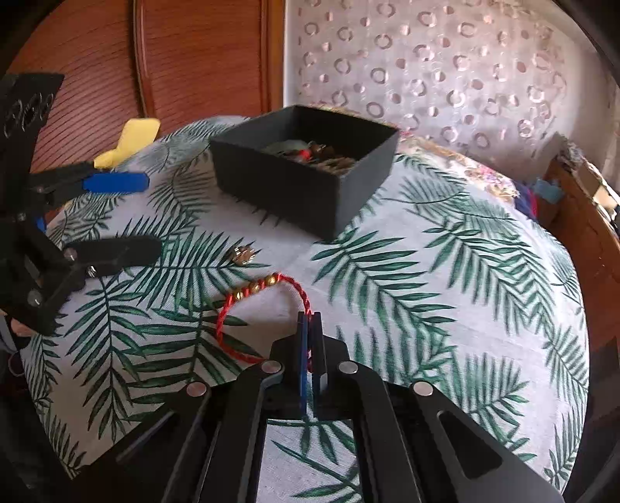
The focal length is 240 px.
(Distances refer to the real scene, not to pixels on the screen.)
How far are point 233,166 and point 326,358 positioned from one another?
0.524 ft

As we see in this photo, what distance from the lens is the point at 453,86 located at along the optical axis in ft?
3.877

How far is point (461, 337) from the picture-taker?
0.409 ft

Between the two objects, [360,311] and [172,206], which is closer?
[360,311]

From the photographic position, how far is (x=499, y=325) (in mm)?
127

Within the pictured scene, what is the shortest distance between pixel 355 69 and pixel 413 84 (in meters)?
0.496

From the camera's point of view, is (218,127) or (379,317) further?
(218,127)

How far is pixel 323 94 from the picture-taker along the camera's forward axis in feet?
5.845

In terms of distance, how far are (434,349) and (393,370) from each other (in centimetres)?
3.0

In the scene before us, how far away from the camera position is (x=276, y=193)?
6.61 inches

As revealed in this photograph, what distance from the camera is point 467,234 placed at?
18.5 centimetres

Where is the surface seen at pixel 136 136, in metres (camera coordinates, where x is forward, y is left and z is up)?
(0.439, 0.453, 0.328)

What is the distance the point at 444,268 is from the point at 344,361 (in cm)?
12.2

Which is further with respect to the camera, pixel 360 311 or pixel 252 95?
pixel 252 95

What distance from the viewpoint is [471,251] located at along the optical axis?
0.563ft

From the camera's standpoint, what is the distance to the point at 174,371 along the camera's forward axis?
0.109 m

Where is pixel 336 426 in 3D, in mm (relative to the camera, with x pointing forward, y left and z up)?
(96, -14, -82)

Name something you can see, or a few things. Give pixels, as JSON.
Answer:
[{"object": "wooden headboard", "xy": [155, 70]}]
